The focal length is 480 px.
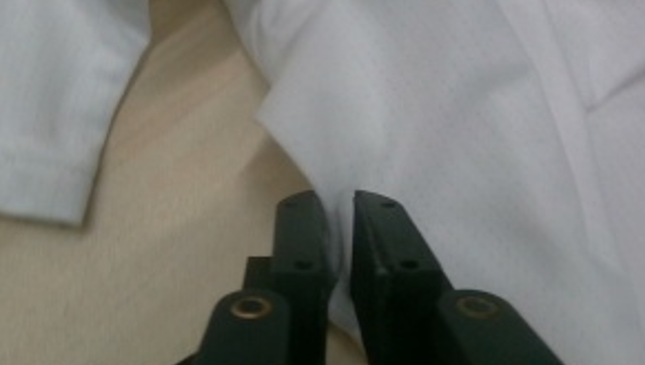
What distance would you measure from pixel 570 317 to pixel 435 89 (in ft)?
0.192

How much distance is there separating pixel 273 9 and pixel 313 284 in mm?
72

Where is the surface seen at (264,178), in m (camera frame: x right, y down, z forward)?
(-0.014, -0.001, 0.111)

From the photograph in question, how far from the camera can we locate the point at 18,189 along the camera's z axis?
0.336 ft

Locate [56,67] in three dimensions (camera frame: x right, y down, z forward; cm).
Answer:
(-6.5, -2.8, 11.3)

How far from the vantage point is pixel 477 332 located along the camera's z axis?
64 mm

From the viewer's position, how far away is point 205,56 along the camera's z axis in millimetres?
127

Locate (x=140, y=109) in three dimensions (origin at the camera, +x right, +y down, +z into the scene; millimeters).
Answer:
(-46, -18, 117)

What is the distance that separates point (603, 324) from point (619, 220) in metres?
0.037

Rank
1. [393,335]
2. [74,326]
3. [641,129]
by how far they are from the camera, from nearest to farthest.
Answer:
[393,335], [74,326], [641,129]

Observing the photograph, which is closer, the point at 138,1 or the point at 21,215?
the point at 21,215

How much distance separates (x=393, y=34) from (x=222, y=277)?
0.070 metres

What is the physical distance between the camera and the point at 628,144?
14.7cm

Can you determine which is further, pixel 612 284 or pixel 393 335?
pixel 612 284

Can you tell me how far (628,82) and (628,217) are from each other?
4.9 centimetres

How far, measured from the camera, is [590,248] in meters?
0.117

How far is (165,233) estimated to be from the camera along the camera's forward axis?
109 mm

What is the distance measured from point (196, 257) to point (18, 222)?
40mm

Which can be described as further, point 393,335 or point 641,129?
point 641,129

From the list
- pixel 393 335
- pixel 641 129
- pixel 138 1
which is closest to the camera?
pixel 393 335

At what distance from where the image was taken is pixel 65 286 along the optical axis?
0.326 feet

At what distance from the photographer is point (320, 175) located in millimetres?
100

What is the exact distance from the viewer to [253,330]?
62mm
